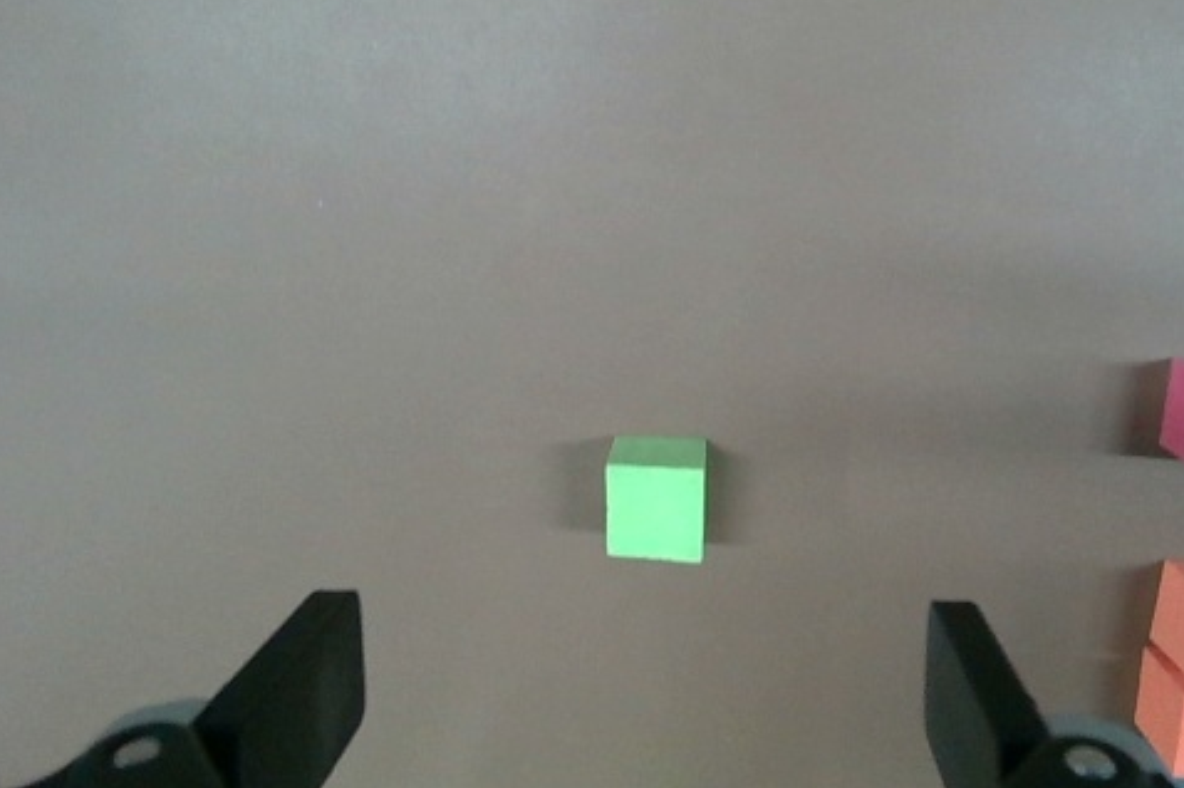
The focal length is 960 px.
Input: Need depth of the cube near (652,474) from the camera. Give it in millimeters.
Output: around 579 mm
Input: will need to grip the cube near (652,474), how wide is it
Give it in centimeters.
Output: around 5.8 cm
